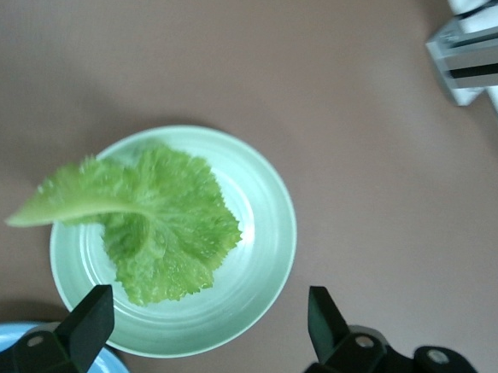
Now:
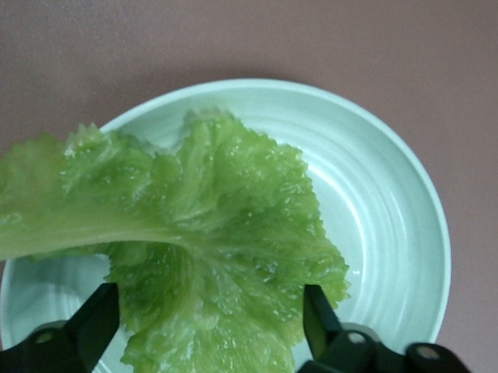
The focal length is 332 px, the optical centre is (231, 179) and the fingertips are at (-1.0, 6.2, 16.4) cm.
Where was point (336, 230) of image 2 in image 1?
[232, 202]
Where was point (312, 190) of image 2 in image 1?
[215, 181]
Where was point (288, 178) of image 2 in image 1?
[200, 175]
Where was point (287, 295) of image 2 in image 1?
[208, 242]
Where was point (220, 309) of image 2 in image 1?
[166, 248]
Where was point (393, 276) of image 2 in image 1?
[266, 226]
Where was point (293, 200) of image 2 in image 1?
[204, 187]
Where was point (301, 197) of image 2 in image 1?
[209, 185]
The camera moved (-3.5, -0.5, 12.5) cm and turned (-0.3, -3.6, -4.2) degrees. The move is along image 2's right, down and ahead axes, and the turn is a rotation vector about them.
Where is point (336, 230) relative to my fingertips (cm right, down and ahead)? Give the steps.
In image 1: (232, 202)
Lens distortion: small
With the camera's turn undone = (232, 202) rotated by (0.3, 3.6, 4.2) degrees = (251, 201)
Shift in x = 251 - 336 = -85 px
Pixels from centre = 251 - 231 = 20 px
Depth = (focal length * move right - pixels from centre * move ahead) / shift = (332 * (-3.5) - 20 * 12.5) / (-85) = (-1162 - 250) / (-85) = -1412 / (-85) = 16.6 cm
Right of the camera = (x - centre x) * depth / focal length = (336 - 231) * 16.6 / 332 = 5.3 cm
Down from the camera = (y - centre y) * depth / focal length = (230 - 179) * 16.6 / 332 = 2.6 cm
Offset = (right, down, depth) - fingertips = (5.3, 2.6, 16.6) - (-1.0, 6.2, 16.4) = (6.3, -3.6, 0.2) cm
Between the fingers? no
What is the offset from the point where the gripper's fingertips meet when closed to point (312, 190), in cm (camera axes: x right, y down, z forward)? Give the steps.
In image 1: (215, 181)
Lens distortion: small
With the camera's turn undone = (215, 181) rotated by (0.3, 3.6, 4.2) degrees = (236, 179)
Shift in x = 236 - 312 = -76 px
Pixels from centre = 236 - 231 = 5 px
Depth = (focal length * move right - pixels from centre * move ahead) / shift = (332 * (-3.5) - 5 * 12.5) / (-76) = (-1162 - 62.5) / (-76) = -1224.5 / (-76) = 16.1 cm
Right of the camera = (x - centre x) * depth / focal length = (312 - 231) * 16.1 / 332 = 3.9 cm
Down from the camera = (y - centre y) * depth / focal length = (190 - 179) * 16.1 / 332 = 0.5 cm
Offset = (right, down, depth) - fingertips = (3.9, 0.5, 16.1) - (-1.0, 6.2, 16.4) = (4.9, -5.7, -0.3) cm
Between the fingers? no
